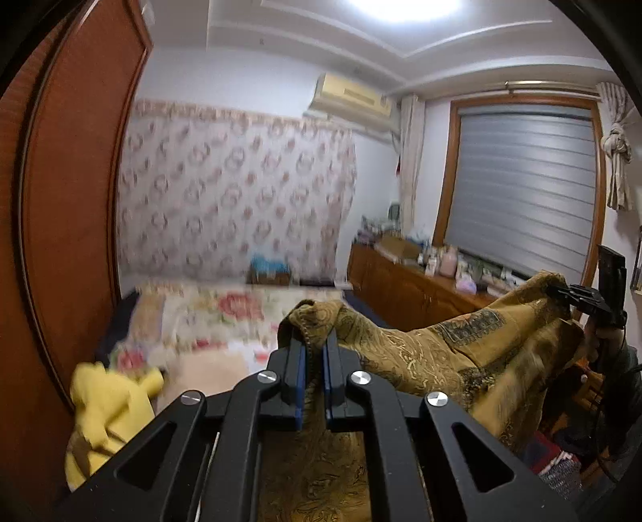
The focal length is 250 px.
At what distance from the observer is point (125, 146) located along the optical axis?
140.3 cm

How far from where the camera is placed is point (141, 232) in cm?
172.3

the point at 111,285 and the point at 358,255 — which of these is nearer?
the point at 111,285

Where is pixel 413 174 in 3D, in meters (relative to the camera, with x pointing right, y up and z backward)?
(0.967, 0.920, -2.140)

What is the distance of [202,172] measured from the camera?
1785 millimetres

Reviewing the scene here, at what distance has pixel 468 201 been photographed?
1.753 metres

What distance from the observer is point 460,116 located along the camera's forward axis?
5.482 feet

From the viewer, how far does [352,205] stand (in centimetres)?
240.1

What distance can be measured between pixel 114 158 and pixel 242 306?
1048 mm

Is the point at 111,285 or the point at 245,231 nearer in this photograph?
the point at 111,285

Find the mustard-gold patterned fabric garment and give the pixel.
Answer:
[449, 354]

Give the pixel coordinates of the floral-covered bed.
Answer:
(224, 309)

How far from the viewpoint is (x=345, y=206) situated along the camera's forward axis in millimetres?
2352

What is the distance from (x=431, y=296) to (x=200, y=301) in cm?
152.0

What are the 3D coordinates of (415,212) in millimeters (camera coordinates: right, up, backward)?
(996, 565, -2258)

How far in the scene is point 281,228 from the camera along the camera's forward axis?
2.229m

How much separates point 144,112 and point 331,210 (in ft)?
6.429

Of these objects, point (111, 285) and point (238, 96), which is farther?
point (238, 96)

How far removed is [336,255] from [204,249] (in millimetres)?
1295
